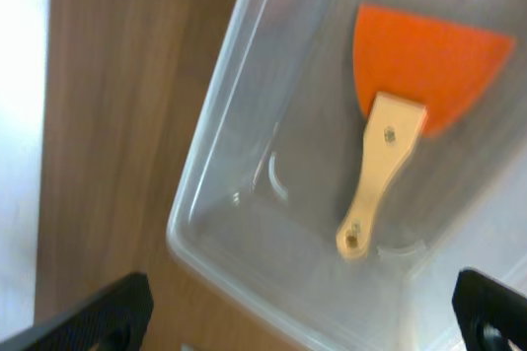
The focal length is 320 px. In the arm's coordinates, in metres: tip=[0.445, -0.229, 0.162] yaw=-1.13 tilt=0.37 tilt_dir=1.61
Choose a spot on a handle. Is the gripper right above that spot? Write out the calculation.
Handle: pixel (399, 114)
Going straight down, the gripper lands at: (374, 160)
Gap right in the image ≈ 0.014 m
Gap up in the image ≈ 0.033 m
Image right, in the arm's axes = (cos(yaw), sin(yaw)) = (cos(-1.13), sin(-1.13)) = (0.427, -0.904)
Image up, in the arm's axes = (-sin(yaw), cos(yaw)) = (0.904, 0.427)
Move = gap right * image right + gap up * image up = 0.014 * (0.427, -0.904) + 0.033 * (0.904, 0.427) = (0.036, 0.001) m
New position = tip + move = (0.445, -0.229) + (0.036, 0.001) = (0.481, -0.228) m
Length of the move = sqrt(0.036^2 + 0.001^2) = 0.036 m
Lined up (within 0.02 m)? 0.036 >= 0.02, so no
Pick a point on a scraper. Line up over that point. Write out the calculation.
Scraper: pixel (429, 60)
Going straight down, the gripper lands at: (374, 160)
Gap right in the image ≈ 0.029 m
Gap up in the image ≈ 0.068 m
Image right, in the arm's axes = (cos(yaw), sin(yaw)) = (cos(-1.13), sin(-1.13)) = (0.427, -0.904)
Image up, in the arm's axes = (-sin(yaw), cos(yaw)) = (0.904, 0.427)
Move = gap right * image right + gap up * image up = 0.029 * (0.427, -0.904) + 0.068 * (0.904, 0.427) = (0.074, 0.003) m
New position = tip + move = (0.445, -0.229) + (0.074, 0.003) = (0.519, -0.226) m
Length of the move = sqrt(0.074^2 + 0.003^2) = 0.074 m
Lined up before the move (within 0.02 m)? 0.074 >= 0.02, so no
